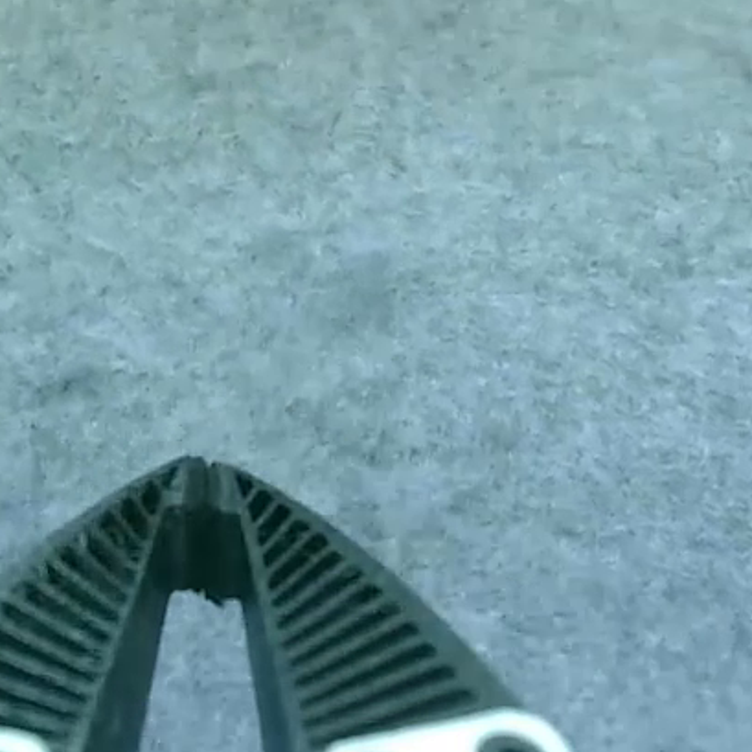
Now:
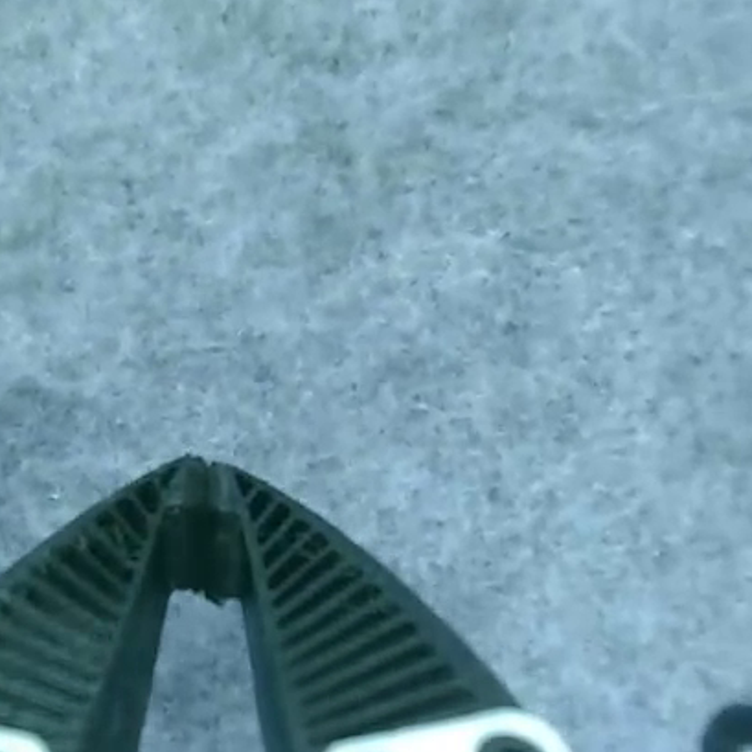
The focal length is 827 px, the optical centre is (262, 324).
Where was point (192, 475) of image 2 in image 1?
on the gripper
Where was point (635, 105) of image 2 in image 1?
[604, 525]
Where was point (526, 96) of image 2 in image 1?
[519, 505]
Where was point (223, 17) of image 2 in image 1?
[287, 408]
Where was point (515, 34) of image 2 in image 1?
[511, 455]
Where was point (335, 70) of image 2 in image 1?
[370, 462]
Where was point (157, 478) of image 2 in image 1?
on the gripper
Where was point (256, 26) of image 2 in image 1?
[312, 419]
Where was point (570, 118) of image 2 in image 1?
[554, 528]
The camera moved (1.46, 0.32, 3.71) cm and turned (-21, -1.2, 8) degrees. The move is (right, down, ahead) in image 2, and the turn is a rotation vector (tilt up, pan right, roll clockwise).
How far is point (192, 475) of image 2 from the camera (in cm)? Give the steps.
Match in image 1: it moves with the camera, so can't triangulate
Depth by eye: about 12.1 cm
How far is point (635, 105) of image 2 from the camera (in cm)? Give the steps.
Match in image 1: (604, 525)
Lens distortion: small
Without the rotation = (604, 525) rotated by (21, 1.2, -8) degrees = (624, 168)
Shift in y = 168 - 105 = 63 px
Pixels from centre = 168 - 324 = -156 px
Depth = (focal length * move down - pixels from centre * move ahead) / shift = (827 * 0.32 - (-156) * 3.71) / 63 = (264.64 - (-578.76)) / 63 = 843.4 / 63 = 13.4 cm
